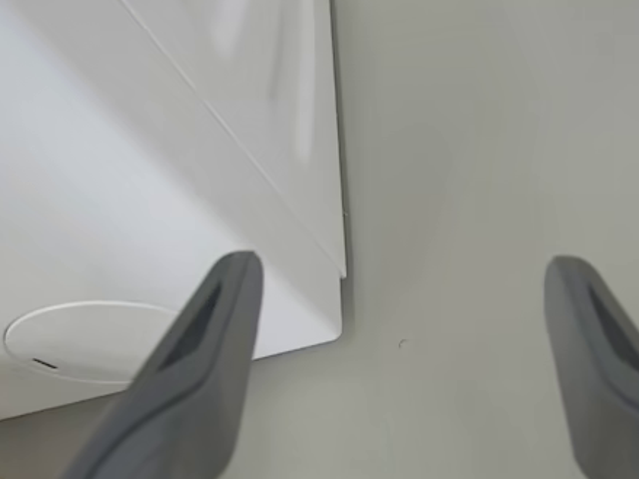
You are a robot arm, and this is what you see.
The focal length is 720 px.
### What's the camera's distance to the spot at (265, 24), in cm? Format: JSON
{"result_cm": 39.2}

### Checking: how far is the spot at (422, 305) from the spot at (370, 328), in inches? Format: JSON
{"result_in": 1.3}

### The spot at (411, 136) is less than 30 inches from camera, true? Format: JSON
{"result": true}

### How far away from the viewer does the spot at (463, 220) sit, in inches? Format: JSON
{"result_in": 16.3}

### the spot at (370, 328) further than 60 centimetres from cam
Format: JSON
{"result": false}

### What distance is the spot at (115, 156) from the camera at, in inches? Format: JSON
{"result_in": 10.0}

